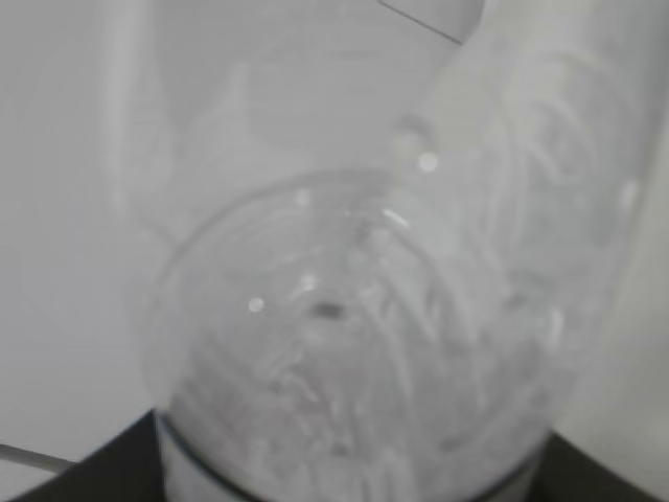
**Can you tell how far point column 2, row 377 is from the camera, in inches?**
It's roughly 11.9in from the lens.

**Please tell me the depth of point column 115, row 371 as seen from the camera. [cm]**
Depth: 31.4cm.

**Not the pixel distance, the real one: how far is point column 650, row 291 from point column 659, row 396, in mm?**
About 39mm, straight-line.

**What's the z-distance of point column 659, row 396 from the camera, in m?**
About 0.171m.

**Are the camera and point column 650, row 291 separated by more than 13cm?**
Yes

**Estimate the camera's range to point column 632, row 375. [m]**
Point column 632, row 375 sits about 0.183m away.

